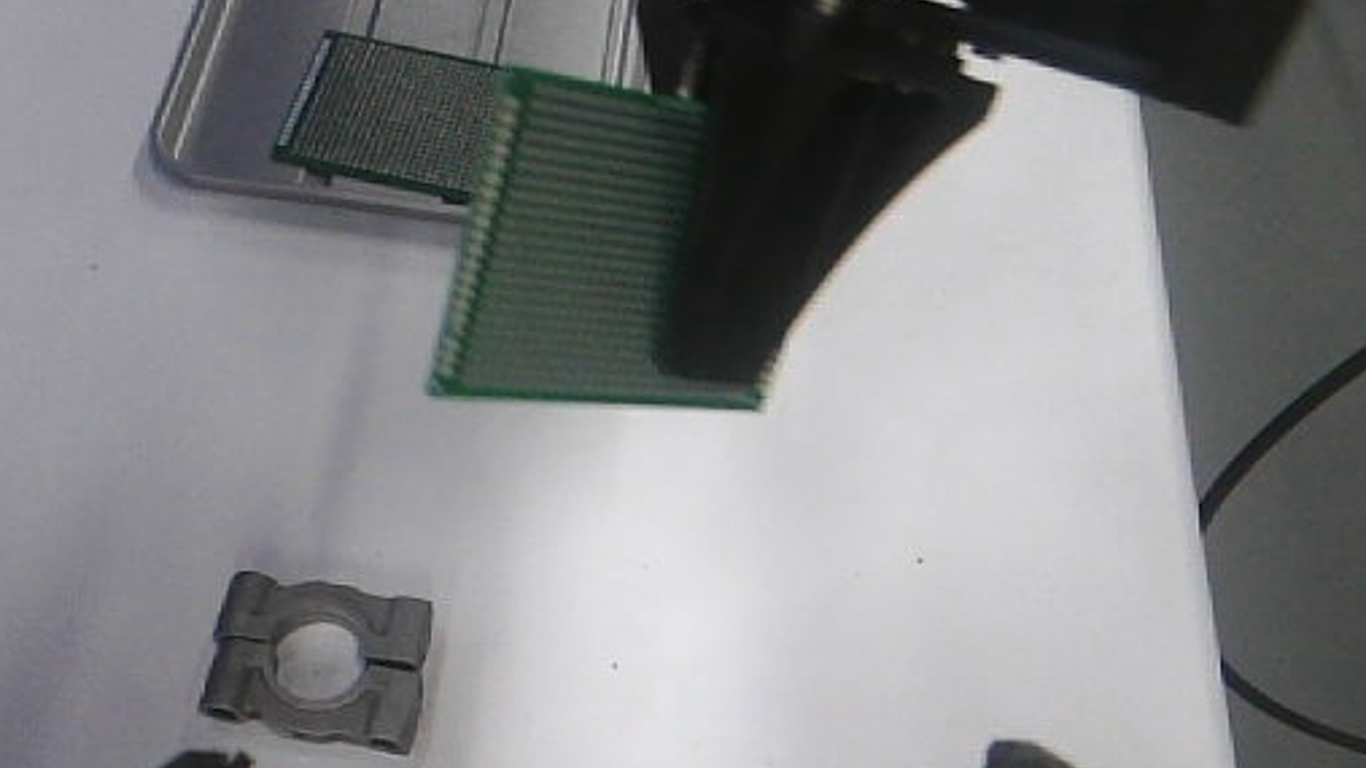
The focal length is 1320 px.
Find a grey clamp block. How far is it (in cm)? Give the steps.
Location: (262, 610)
Endpoints: (216, 642), (420, 680)
Size in the image = √((420 − 216)² + (680 − 642)²) = 208 px
True size ≈ 5.3 cm
Depth = focal length × true size / size in the image = 1320 × 5.3 / 208 = 33.6 cm
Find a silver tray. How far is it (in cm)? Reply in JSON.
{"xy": [513, 4], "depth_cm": 46.9}
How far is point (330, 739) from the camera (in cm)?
33.3
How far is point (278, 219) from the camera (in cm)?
41.7
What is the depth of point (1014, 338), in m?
0.414
